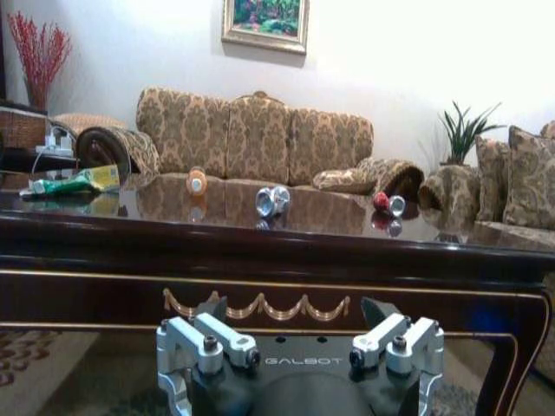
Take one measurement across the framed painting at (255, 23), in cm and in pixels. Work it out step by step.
Actual span ≈ 78.0 cm
Edge pixels: (222, 22), (307, 27)
Span in the image = √((307 − 222)² + (27 − 22)²) = 85 px
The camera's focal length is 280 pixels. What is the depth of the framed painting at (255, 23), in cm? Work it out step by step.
Distance from the camera = focal length × actual span / span in the image = 280 × 78.0 / 85 = 256.9 cm
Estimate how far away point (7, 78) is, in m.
2.361
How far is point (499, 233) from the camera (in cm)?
90.3
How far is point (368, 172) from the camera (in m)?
2.133
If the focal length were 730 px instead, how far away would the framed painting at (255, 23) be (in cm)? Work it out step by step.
Distance from the camera = focal length × actual span / span in the image = 730 × 78.0 / 85 = 669.9 cm
